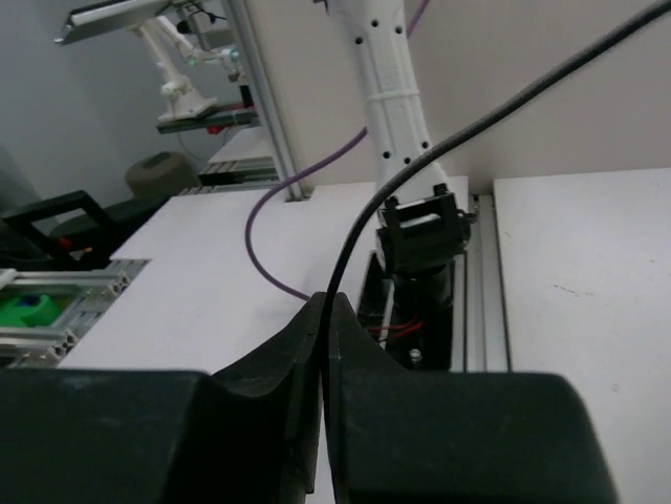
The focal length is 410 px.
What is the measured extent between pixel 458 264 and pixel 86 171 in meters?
2.346

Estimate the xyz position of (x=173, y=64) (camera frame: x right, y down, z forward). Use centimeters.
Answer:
(-50.2, -54.0, 119.7)

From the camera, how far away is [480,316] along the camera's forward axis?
459mm

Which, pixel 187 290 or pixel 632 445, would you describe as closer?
pixel 632 445

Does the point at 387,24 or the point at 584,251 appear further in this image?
the point at 584,251

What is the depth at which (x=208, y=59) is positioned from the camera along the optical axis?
1.114 meters

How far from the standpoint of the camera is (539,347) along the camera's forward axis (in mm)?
406

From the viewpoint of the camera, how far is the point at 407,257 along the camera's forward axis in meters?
0.382

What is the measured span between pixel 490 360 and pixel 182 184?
228.5 centimetres

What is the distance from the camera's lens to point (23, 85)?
193.9cm

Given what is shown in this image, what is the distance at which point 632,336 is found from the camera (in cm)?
39.3

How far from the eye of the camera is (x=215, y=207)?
2.615 feet

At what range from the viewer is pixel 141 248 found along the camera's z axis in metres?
0.731

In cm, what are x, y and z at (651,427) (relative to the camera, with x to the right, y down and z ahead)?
(24.5, 14.3, 32.5)

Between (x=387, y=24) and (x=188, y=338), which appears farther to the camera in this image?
(x=188, y=338)

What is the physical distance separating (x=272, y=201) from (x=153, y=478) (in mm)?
754

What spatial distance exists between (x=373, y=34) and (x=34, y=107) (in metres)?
2.300

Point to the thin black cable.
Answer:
[417, 166]
